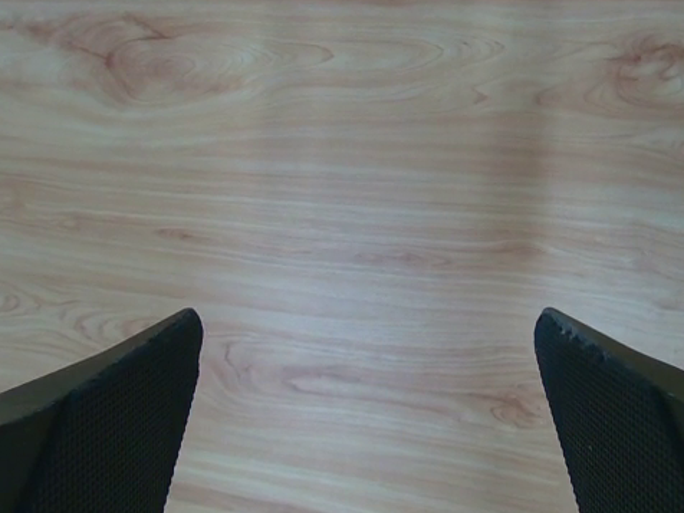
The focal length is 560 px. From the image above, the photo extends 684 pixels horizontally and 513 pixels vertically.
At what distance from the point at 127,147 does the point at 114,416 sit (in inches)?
11.59

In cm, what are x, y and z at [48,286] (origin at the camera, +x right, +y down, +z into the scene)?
(-20.4, 2.1, 39.6)

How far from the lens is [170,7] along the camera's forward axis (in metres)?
0.34

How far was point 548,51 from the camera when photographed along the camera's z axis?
0.916ft

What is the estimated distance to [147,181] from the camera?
0.36 m

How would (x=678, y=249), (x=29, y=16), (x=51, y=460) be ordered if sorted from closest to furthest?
(x=51, y=460), (x=678, y=249), (x=29, y=16)

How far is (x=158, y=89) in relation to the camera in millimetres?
349

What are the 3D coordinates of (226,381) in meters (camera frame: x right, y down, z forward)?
(-0.074, 0.080, 0.364)

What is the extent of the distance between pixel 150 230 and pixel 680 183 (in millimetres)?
310

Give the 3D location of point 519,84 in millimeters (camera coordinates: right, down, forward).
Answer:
(93, -91, 286)

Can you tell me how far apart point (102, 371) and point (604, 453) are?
95 mm

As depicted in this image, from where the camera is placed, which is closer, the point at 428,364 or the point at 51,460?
the point at 51,460

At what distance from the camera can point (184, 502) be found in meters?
0.39

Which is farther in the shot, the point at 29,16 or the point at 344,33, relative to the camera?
the point at 29,16

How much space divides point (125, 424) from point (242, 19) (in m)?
0.28

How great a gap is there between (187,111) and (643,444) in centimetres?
31.8

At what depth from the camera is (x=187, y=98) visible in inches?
13.55

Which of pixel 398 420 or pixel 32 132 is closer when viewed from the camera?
pixel 398 420

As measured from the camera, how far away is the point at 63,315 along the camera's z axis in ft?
1.30

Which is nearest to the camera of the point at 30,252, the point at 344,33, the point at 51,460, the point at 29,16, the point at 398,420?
the point at 51,460

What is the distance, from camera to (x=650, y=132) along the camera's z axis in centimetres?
27.0

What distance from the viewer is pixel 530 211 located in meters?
0.29

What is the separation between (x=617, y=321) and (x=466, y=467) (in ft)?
0.40
